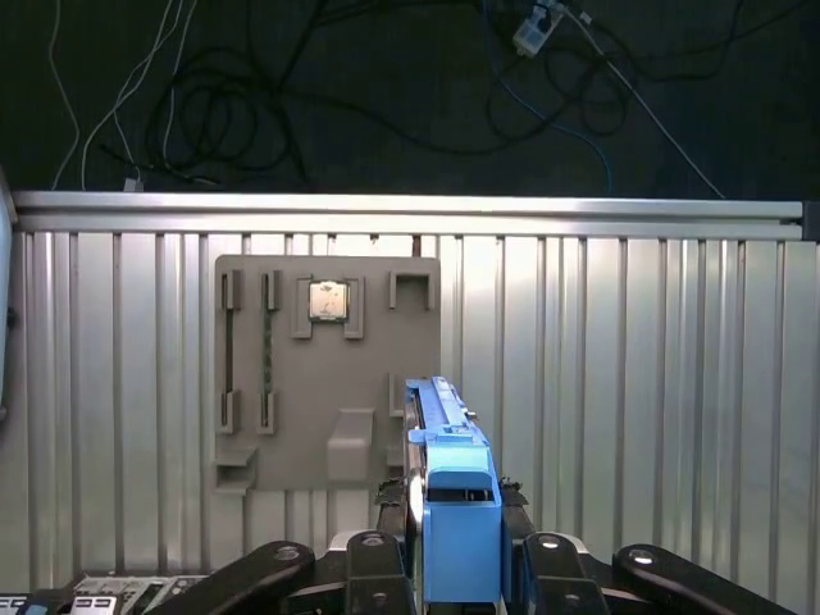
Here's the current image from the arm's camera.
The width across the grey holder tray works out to 0.197 m.
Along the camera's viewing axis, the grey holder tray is 0.463 m out.
